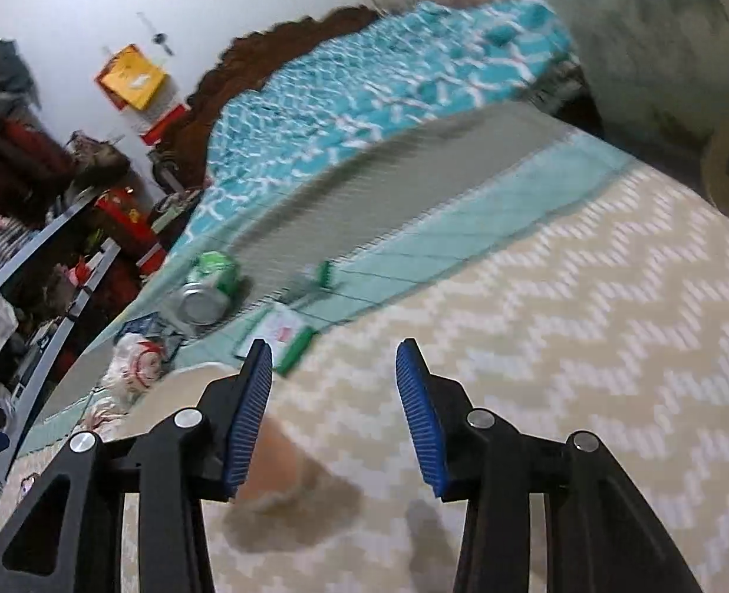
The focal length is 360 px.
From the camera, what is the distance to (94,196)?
1.743m

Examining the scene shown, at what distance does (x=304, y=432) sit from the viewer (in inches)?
8.54

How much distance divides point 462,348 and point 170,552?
0.185 m

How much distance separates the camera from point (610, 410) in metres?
0.131

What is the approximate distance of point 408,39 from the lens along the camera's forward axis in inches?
50.30

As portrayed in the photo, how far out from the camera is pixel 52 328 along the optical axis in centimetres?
110.4

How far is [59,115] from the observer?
163.5cm

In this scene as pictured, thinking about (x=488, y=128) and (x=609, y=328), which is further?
(x=488, y=128)

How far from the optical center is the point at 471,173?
13.36 inches

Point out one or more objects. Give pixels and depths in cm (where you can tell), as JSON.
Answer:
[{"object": "packet", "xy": [287, 334], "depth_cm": 30.3}, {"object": "paper cup", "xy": [275, 452]}, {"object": "green can", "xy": [210, 287], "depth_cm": 37.2}]

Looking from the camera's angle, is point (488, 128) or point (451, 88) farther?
point (451, 88)

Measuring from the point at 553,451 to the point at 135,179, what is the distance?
2.697 metres

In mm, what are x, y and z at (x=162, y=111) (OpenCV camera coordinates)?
(-1329, -1214, 1913)

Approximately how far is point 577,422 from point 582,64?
0.516m

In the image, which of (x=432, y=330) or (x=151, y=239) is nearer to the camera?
(x=432, y=330)

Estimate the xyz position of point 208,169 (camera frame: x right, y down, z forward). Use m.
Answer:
(-0.867, -0.705, 1.816)

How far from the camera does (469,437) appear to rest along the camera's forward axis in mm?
75

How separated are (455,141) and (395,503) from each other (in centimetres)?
39.4
